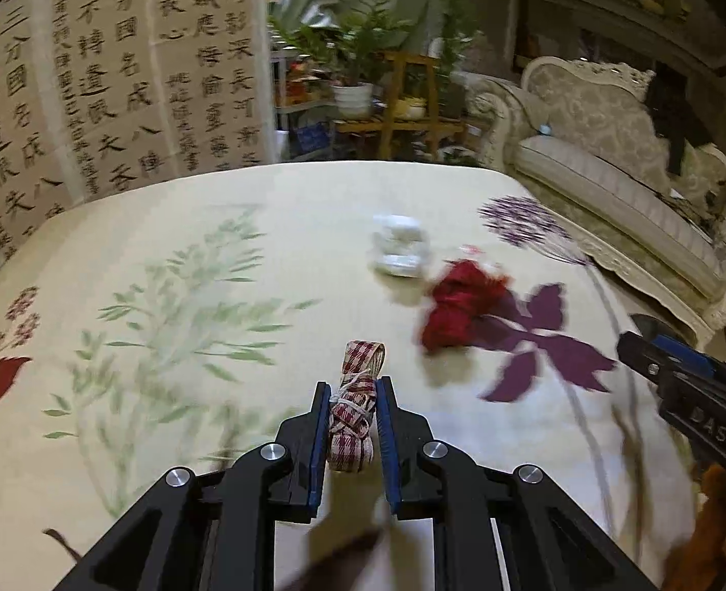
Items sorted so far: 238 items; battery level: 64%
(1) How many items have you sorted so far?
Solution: I have sorted 238 items so far.
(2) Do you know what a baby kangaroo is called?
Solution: A joey
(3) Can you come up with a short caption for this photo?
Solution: Gripper holding a checkered bundle
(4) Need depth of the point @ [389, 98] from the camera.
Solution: 0.965 m
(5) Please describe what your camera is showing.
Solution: My gripper is holding a small checkered bundle tied with string above a floral-patterned table, with a sofa and plants in the background.
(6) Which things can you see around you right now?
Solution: I can see a checkered bundle, a red crumpled item, a white crumpled item, a floral tablecloth, potted plants, an ornate sofa and a cloth with Chinese characters.
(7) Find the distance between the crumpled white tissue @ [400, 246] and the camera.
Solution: 0.203 m
